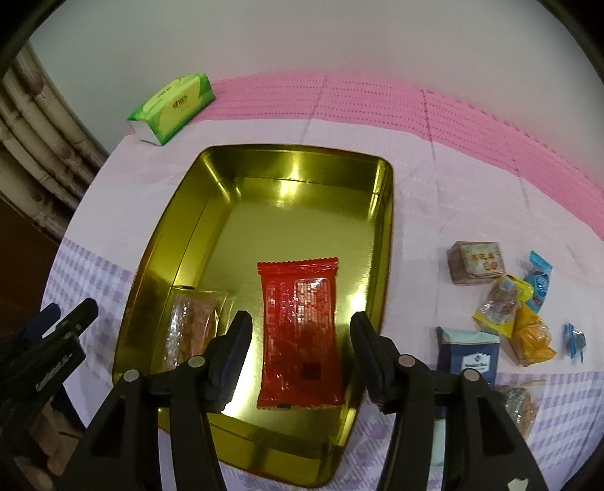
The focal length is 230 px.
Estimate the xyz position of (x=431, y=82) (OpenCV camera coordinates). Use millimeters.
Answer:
(209, -279, 249)

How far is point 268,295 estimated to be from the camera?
0.169m

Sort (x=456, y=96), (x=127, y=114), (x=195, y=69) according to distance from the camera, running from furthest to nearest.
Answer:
(x=127, y=114) > (x=195, y=69) > (x=456, y=96)

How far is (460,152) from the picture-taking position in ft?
0.718

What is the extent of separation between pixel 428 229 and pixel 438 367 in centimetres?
12.0

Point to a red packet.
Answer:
(298,332)

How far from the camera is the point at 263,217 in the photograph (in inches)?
8.37

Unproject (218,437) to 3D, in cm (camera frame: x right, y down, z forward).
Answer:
(-6.8, 14.7, 14.0)

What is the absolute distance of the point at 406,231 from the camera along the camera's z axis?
19.1 centimetres

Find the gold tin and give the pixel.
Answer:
(385, 212)

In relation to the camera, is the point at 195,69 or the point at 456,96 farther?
the point at 195,69

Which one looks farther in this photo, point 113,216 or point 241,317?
point 113,216

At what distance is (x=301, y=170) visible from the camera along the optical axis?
0.206 m

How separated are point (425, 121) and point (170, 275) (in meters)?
0.358

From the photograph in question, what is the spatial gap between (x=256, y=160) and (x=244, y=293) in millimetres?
122

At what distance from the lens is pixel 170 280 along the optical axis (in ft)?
0.620

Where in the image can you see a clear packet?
[189, 321]

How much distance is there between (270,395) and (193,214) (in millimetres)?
174

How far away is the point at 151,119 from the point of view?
251 millimetres

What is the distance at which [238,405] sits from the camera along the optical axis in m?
0.153

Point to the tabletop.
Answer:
(434, 196)
